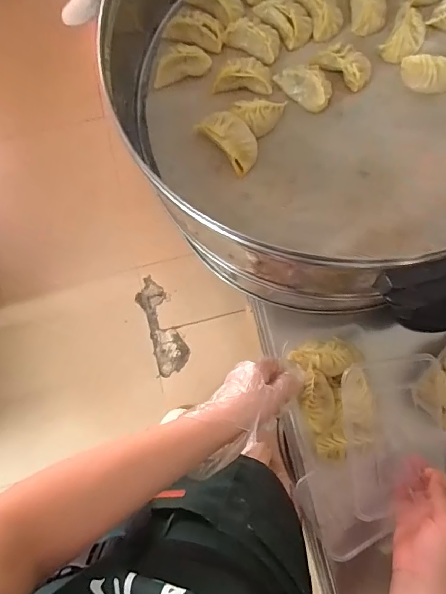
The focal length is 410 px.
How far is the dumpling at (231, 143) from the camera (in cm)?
47.5
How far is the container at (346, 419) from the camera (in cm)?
50.6
